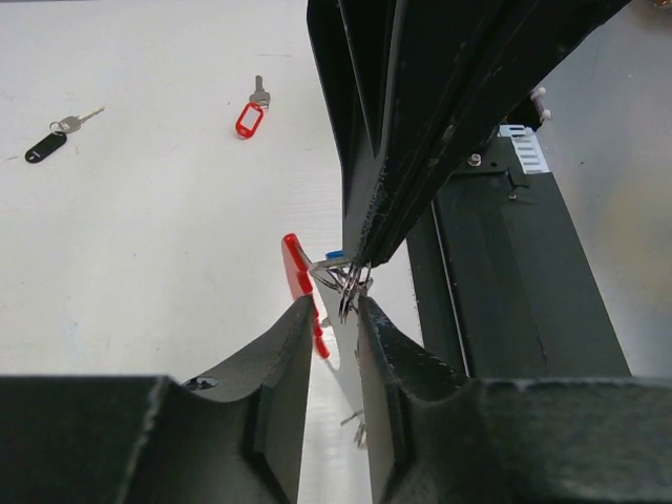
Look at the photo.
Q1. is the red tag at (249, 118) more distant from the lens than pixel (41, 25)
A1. No.

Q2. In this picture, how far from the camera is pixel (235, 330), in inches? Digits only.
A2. 13.9

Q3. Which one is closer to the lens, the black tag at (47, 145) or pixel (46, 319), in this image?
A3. pixel (46, 319)

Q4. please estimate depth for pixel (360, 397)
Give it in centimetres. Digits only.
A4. 32.7

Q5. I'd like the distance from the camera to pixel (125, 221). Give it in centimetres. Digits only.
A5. 40.4

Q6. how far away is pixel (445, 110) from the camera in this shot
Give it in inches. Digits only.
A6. 3.6

